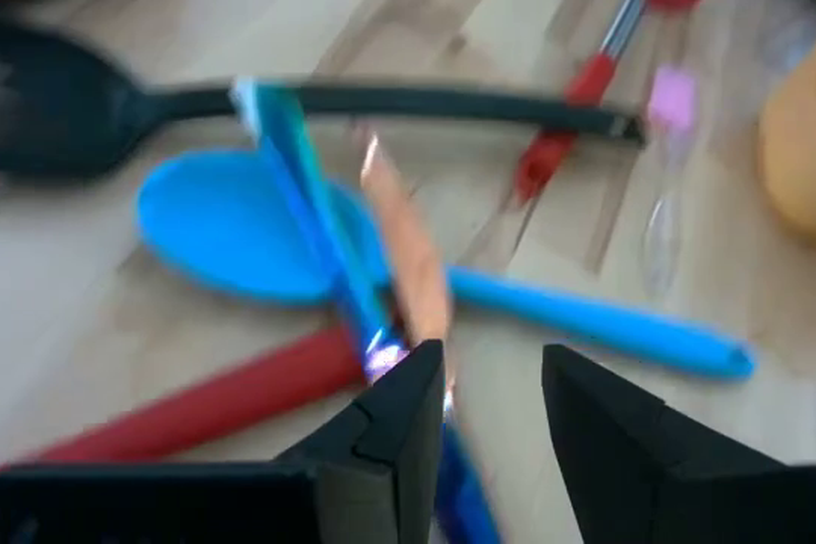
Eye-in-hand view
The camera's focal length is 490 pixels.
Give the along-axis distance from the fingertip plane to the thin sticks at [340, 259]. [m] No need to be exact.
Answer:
The forward distance from the fingertips along the tool axis to the thin sticks at [340, 259] is 0.10 metres.
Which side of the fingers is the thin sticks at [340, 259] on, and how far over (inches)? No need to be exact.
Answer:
Measured sideways from the fingers, the position of the thin sticks at [340, 259] is 2 inches to the left.
